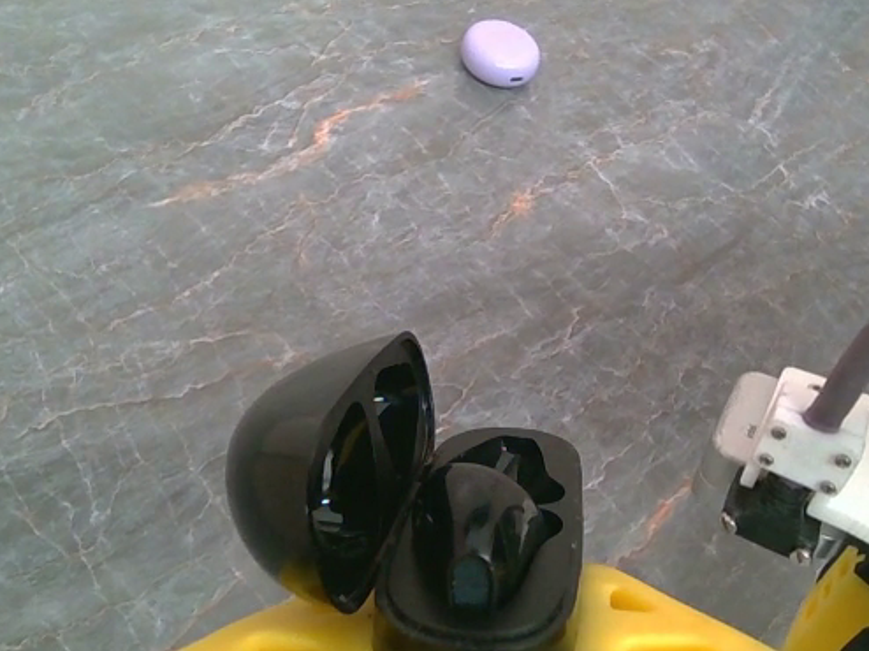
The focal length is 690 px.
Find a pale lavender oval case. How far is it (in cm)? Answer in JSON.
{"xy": [500, 51], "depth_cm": 41.6}
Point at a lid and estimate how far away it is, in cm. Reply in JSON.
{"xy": [331, 449], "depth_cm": 7.1}
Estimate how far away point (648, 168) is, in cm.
42.1
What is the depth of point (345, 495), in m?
0.073
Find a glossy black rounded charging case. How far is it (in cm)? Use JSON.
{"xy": [461, 532], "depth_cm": 6.7}
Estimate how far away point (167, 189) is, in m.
0.329
